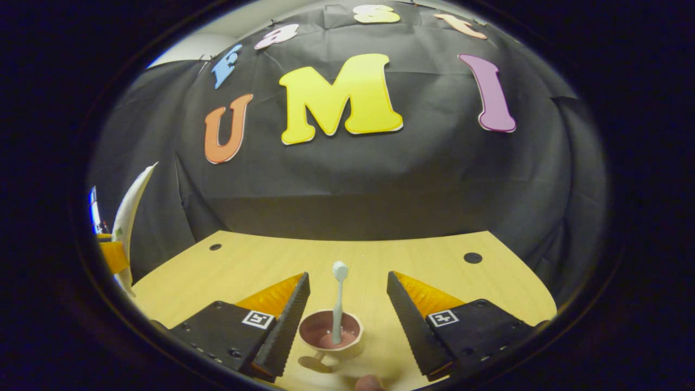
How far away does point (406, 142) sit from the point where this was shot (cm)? Roughly 39.4 centimetres from the viewpoint.
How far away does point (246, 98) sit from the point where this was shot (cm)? Roughly 43.5 centimetres from the viewpoint.
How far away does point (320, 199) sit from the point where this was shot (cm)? Roughly 50.0 centimetres from the viewpoint.
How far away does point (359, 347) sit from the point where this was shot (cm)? Roughly 17.8 centimetres from the viewpoint.
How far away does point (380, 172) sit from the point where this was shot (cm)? Roughly 43.7 centimetres from the viewpoint.
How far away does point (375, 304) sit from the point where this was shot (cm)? Roughly 26.2 centimetres from the viewpoint.
